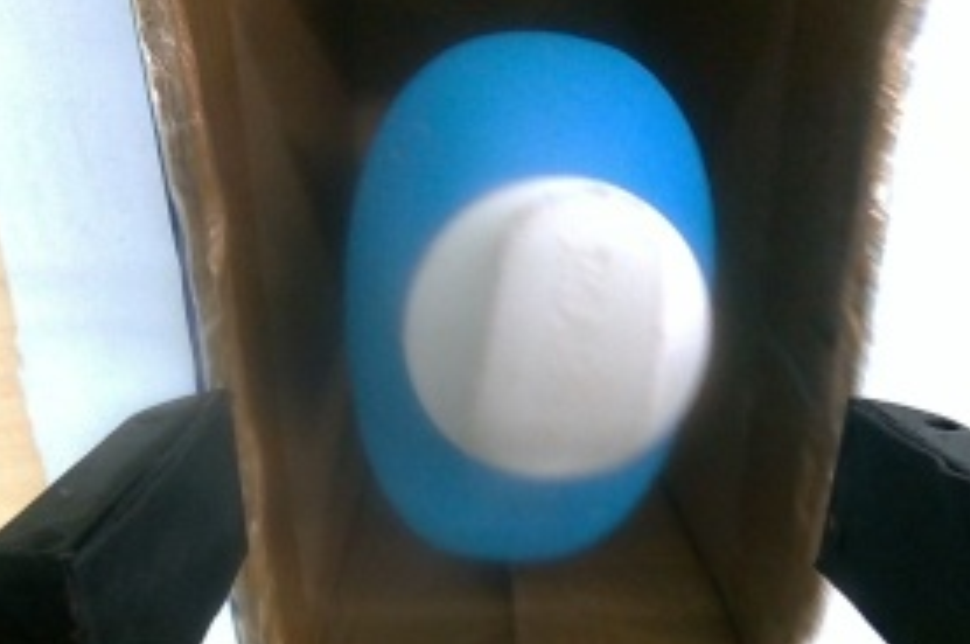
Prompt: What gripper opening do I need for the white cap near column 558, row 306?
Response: Approximately 4.0cm.

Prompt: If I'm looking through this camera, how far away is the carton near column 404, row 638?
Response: Approximately 15.1cm.

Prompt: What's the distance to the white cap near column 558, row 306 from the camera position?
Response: Approximately 9.7cm.

